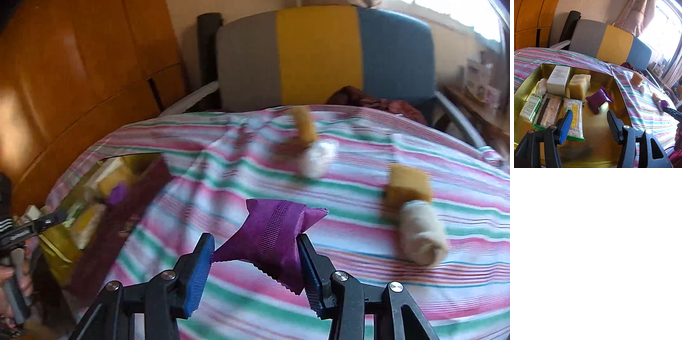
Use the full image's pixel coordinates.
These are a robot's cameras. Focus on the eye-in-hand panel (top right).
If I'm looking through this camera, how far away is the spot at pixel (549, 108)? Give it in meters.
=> 0.150
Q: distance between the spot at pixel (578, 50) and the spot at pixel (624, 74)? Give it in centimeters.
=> 71.1
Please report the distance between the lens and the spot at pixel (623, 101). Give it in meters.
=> 0.203
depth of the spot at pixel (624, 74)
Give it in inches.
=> 17.6
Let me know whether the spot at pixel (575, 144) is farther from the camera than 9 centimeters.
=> yes
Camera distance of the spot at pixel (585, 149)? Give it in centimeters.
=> 12.5
